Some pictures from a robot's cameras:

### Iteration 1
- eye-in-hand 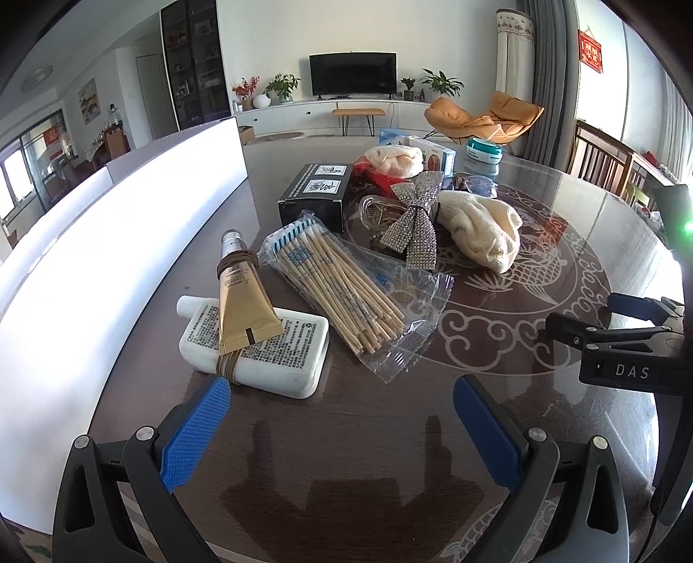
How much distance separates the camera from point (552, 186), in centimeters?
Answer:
35.6 centimeters
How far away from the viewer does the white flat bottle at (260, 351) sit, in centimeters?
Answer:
13.1 centimeters
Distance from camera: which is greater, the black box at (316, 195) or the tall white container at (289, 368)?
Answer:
the black box

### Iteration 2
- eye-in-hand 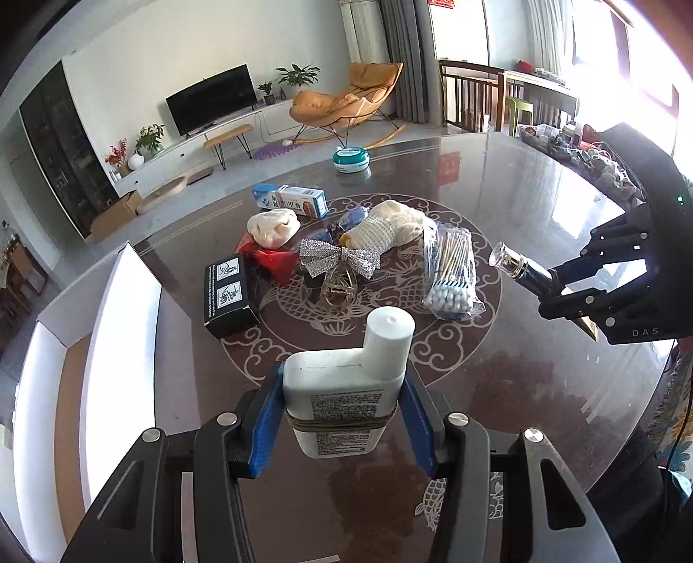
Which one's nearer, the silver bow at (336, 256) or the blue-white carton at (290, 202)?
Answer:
the silver bow
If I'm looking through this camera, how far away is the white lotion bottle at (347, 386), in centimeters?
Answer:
9.6 centimeters
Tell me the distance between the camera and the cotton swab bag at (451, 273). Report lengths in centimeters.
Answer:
26.2 centimeters
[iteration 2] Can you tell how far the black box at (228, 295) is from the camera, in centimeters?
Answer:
28.3 centimeters

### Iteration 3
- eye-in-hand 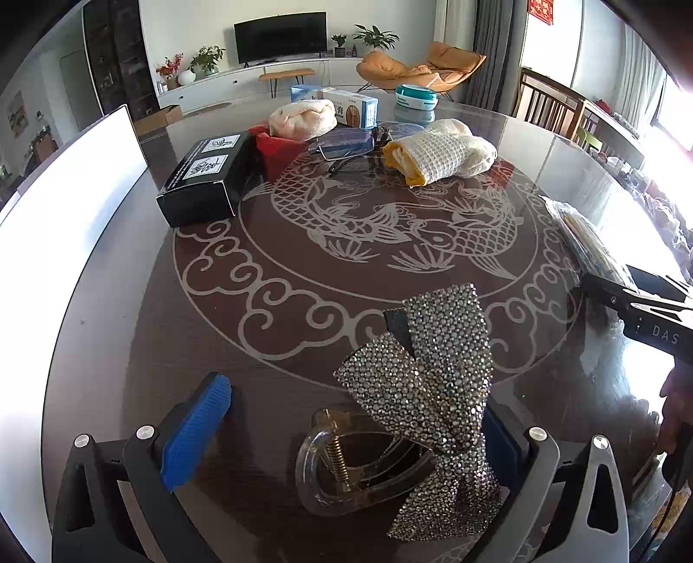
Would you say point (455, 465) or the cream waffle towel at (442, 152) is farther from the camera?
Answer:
the cream waffle towel at (442, 152)

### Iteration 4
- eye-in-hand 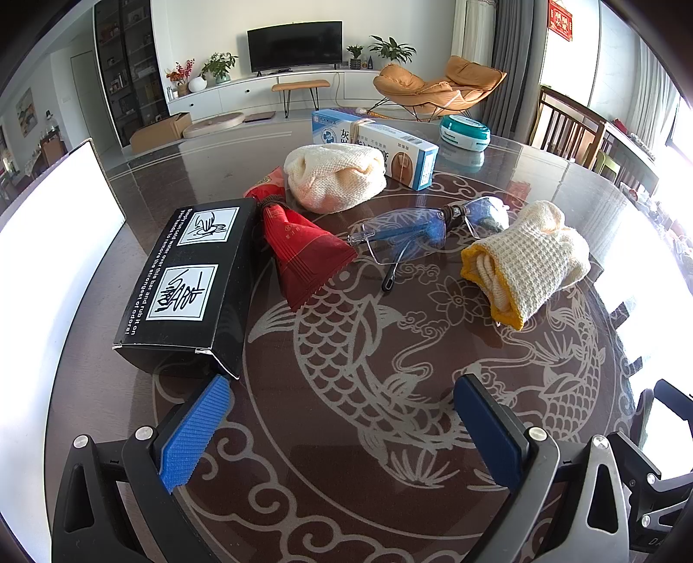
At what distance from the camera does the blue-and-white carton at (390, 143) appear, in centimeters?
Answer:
19.9 centimeters
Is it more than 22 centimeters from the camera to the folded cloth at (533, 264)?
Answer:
no
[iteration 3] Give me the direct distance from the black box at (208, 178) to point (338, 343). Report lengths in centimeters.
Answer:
14.9 centimeters

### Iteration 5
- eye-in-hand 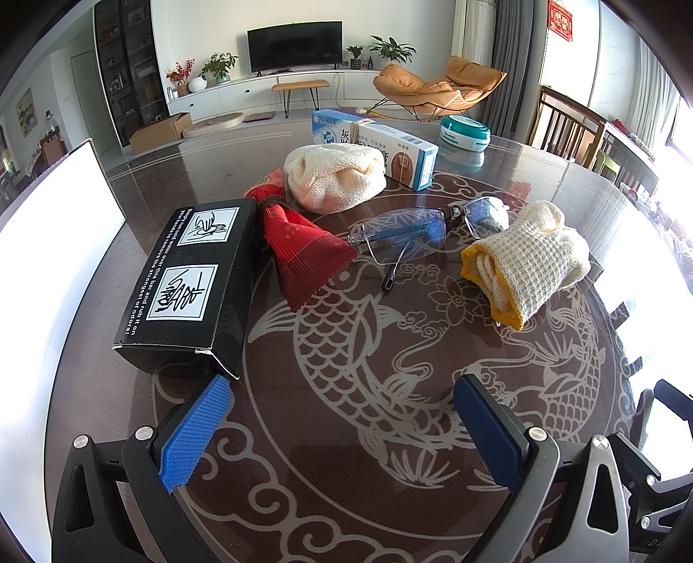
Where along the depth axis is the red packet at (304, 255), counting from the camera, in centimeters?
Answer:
13.4 centimeters
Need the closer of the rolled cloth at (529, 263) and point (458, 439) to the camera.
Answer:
point (458, 439)
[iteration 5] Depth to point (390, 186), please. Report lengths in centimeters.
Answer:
22.2 centimeters
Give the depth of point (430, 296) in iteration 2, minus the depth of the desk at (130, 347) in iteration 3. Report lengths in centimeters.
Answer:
13.2 centimeters

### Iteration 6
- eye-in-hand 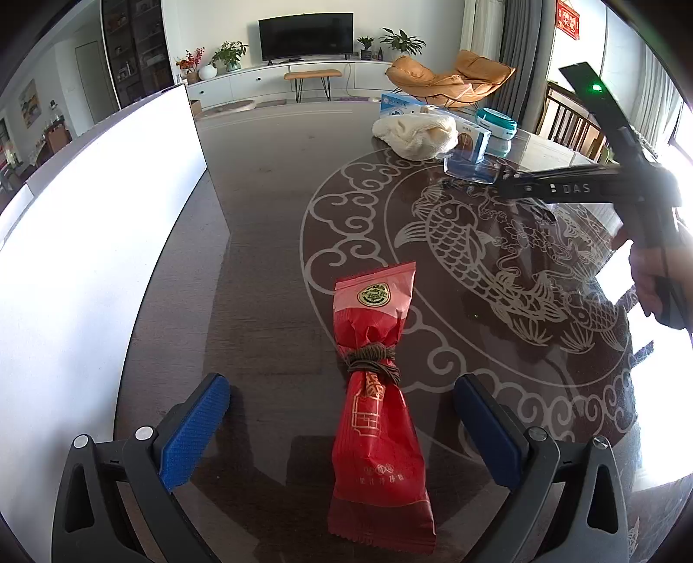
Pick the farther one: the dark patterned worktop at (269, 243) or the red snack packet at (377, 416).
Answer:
the dark patterned worktop
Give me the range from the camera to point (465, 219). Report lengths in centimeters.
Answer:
18.9 centimeters
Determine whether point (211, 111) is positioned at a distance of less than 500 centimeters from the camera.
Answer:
yes
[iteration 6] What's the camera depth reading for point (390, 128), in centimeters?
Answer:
23.5 centimeters
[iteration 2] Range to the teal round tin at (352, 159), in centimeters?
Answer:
47.9 centimeters
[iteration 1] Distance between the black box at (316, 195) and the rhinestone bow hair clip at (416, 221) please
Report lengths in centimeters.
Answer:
9.8 centimeters
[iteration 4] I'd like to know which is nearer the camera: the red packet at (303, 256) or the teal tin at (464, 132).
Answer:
the red packet
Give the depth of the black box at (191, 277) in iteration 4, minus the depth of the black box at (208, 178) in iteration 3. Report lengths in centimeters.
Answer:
-4.7 centimeters
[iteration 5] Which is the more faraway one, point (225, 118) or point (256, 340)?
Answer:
point (225, 118)
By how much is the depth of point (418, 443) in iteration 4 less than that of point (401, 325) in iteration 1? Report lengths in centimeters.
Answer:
5.4 centimeters
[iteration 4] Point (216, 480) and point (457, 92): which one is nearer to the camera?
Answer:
point (216, 480)
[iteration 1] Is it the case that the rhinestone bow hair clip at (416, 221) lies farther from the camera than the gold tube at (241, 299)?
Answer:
yes
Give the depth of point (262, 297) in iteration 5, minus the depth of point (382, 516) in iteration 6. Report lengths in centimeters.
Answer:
8.6 centimeters
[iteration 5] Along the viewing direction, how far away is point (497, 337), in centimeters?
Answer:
13.3 centimeters
